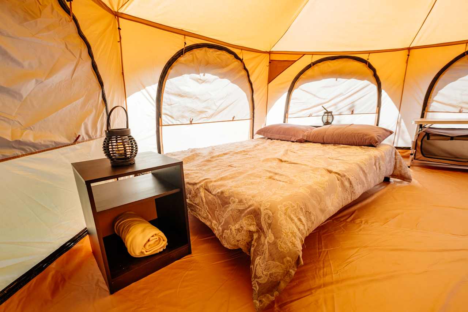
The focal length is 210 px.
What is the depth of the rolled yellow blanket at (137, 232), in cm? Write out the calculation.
Opposite edges: (125, 212), (153, 254)
True size ≈ 29.1 cm
Size in pixels = sqrt((153 - 125)^2 + (254 - 212)^2) = 50 px
Distance from the camera = focal length * true size / size in pixels = 210 * 29.1 / 50 = 122.2 cm
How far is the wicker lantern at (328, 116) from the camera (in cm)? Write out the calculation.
Opposite edges: (324, 106), (324, 125)
True size ≈ 30.9 cm
Size in pixels = 125 - 106 = 19 px
Distance from the camera = focal length * true size / size in pixels = 210 * 30.9 / 19 = 341.5 cm
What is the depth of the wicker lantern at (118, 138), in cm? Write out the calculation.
Opposite edges: (112, 107), (129, 165)
True size ≈ 31.7 cm
Size in pixels = sqrt((129 - 112)^2 + (165 - 107)^2) = 60 px
Distance from the camera = focal length * true size / size in pixels = 210 * 31.7 / 60 = 111.0 cm
